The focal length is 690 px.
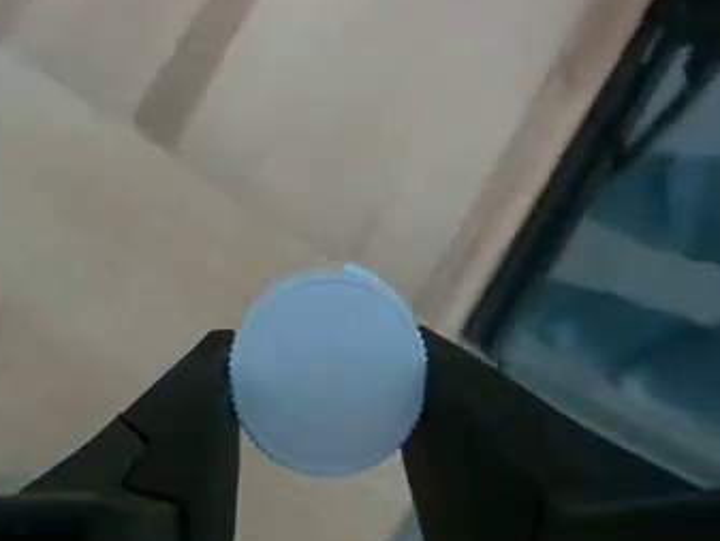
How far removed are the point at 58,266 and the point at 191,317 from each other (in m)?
0.037

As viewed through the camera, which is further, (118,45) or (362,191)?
(362,191)

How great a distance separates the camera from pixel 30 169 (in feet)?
0.524

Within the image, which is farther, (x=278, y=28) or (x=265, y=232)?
(x=278, y=28)

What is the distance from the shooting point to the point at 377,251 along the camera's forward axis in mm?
250

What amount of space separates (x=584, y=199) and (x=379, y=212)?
0.280 ft

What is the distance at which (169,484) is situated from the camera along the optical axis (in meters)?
0.060

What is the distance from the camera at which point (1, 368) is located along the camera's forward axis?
0.165m

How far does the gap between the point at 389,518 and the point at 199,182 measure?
11.7 centimetres

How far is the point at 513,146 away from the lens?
26.6 cm

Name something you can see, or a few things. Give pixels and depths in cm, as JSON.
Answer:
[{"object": "white-capped bottle", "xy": [330, 371], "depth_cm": 9.1}]

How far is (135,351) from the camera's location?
17.8 centimetres

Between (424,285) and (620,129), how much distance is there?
0.099 meters

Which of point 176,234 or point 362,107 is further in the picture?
point 362,107

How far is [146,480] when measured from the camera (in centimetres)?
6.1

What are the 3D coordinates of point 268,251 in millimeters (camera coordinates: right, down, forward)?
(-26, -5, 188)

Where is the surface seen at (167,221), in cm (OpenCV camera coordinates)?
(-5.1, -1.3, 17.6)

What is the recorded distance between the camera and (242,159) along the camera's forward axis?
22.6cm
